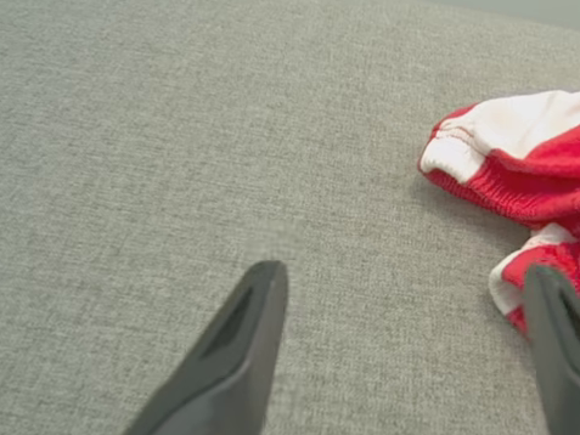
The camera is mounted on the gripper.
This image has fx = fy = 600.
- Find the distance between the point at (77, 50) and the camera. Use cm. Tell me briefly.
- Around 27.8 centimeters.
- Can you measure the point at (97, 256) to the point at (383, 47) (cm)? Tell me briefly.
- Looks like 18.2 centimeters.
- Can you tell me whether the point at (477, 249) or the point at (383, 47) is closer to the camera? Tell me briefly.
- The point at (477, 249), by the look of it.
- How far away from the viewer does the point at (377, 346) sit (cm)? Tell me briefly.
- 16.9 centimeters, roughly.
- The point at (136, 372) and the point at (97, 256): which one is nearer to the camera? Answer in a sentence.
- It looks like the point at (136, 372) is nearer.
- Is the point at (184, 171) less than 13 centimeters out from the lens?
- no
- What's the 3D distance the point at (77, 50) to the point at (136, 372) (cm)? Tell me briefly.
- Just about 17.0 centimeters.
